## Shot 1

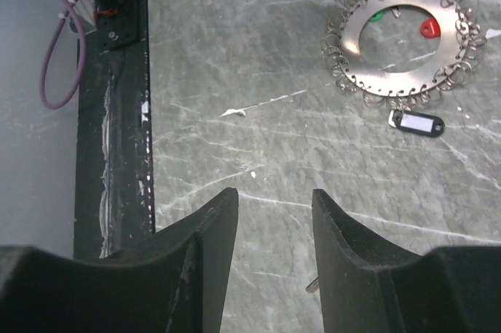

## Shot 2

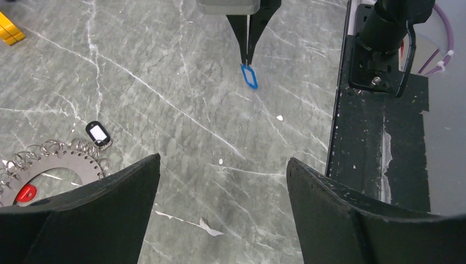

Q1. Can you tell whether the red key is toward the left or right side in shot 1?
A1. Right

